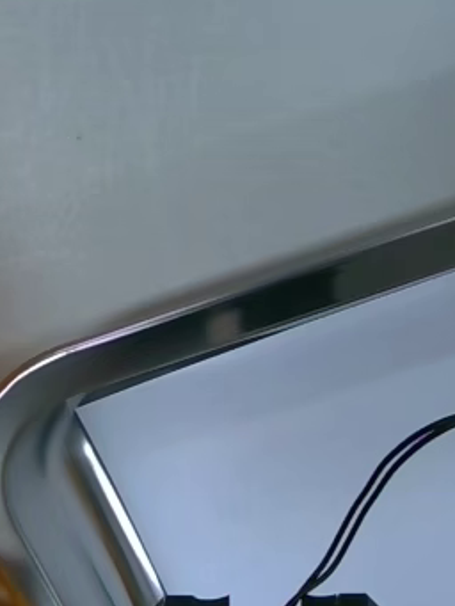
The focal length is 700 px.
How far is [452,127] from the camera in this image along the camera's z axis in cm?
18.0

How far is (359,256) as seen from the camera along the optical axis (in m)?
0.159

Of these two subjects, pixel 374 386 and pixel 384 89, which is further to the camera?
pixel 374 386

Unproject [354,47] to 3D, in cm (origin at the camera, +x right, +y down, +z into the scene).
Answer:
(3.2, -6.5, 17.3)

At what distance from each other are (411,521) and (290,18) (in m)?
0.152

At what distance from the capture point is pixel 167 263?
0.189 meters

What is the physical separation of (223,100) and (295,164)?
0.081 feet

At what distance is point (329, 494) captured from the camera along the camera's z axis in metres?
0.211

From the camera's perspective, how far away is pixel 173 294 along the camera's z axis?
0.192 meters

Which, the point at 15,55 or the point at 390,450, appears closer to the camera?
the point at 15,55

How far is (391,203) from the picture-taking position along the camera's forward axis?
18.6 centimetres

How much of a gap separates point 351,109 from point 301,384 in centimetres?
7.7

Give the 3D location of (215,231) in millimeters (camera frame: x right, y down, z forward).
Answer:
(-3, -19, 187)

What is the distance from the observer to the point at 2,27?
0.169 m

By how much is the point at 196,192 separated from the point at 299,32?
0.157 feet

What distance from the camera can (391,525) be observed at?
0.709ft

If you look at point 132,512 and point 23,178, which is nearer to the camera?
point 23,178

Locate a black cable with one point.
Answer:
(397,452)
